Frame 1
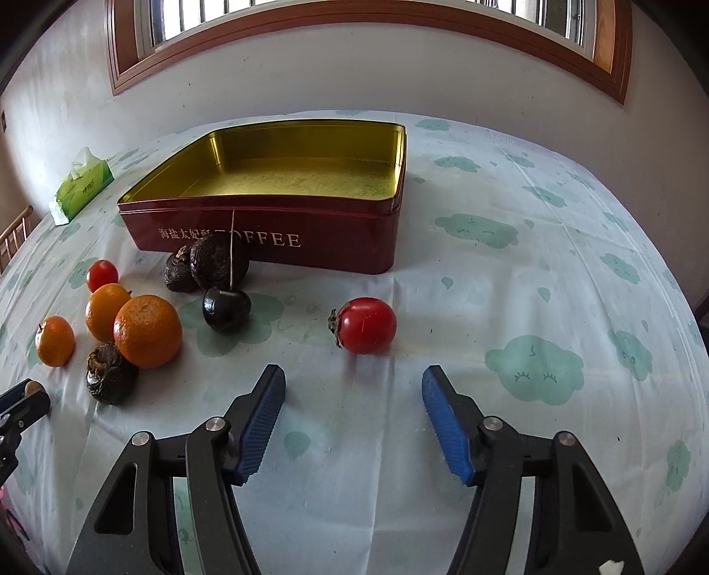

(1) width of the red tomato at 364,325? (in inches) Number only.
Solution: 1.3
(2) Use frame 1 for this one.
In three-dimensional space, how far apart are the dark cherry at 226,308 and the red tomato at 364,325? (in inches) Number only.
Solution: 2.8
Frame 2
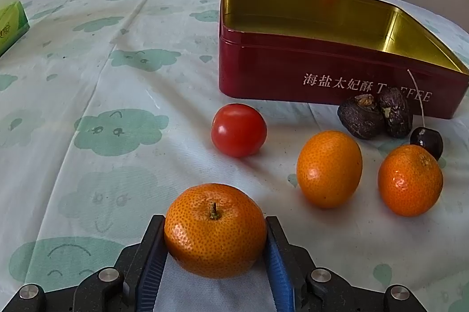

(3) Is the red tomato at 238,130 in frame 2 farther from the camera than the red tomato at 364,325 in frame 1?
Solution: Yes.
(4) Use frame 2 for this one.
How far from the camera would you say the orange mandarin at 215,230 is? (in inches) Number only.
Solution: 3.8
